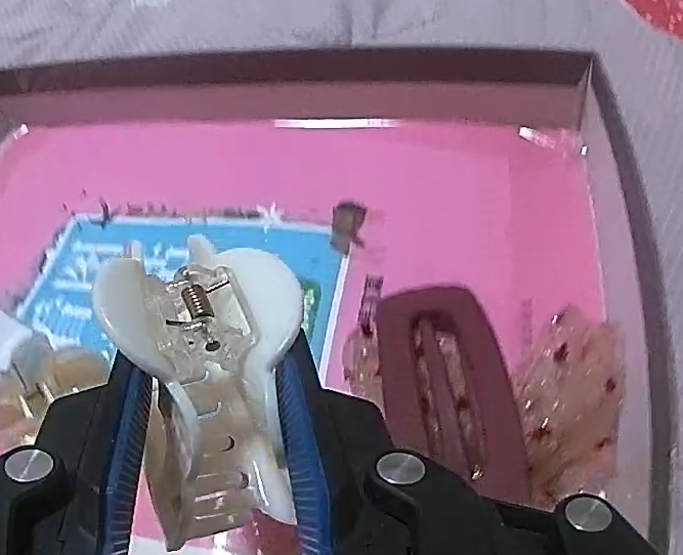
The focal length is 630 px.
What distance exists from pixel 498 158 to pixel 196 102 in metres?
0.14

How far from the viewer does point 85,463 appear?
0.256ft

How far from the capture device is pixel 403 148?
0.26m

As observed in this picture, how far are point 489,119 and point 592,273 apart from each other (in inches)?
3.29

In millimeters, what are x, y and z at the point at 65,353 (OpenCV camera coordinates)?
(-89, 27, 190)

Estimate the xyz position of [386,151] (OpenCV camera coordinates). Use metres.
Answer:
(0.020, -0.052, 0.260)

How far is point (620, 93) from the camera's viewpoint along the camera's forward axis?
26.3 centimetres

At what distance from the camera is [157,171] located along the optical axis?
0.27 meters

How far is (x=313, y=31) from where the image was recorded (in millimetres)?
311

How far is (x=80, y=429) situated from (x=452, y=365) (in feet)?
0.36

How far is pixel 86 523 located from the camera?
6.8 cm

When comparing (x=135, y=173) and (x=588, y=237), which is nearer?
(x=588, y=237)

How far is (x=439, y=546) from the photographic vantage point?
2.65 inches

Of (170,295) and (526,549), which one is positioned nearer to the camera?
(526,549)

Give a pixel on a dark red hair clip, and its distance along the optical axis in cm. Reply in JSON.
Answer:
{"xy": [444, 380], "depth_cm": 16.6}

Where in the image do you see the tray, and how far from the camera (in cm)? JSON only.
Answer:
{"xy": [629, 237], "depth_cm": 19.5}

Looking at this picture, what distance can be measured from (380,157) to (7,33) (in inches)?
10.93

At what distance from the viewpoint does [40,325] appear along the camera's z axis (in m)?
0.22

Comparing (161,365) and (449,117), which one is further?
(449,117)

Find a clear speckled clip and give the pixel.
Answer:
(578, 370)
